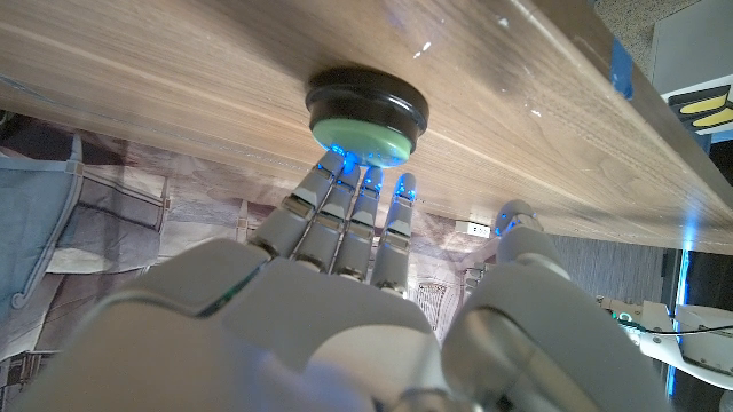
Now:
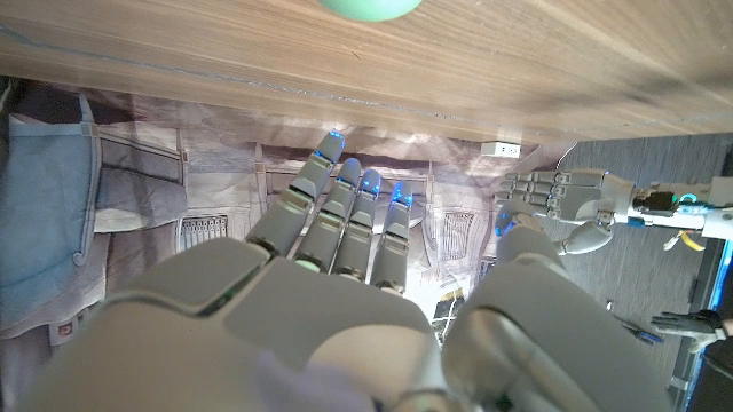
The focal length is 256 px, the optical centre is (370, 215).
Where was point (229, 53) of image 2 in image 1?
[235, 138]
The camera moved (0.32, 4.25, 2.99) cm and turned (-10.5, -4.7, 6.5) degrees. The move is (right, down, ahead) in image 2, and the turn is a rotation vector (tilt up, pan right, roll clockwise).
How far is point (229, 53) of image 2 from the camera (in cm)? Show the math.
In image 1: (235, 138)
Lens distortion: small, but non-square pixels can throw off triangulation
Depth by eye: about 31.9 cm
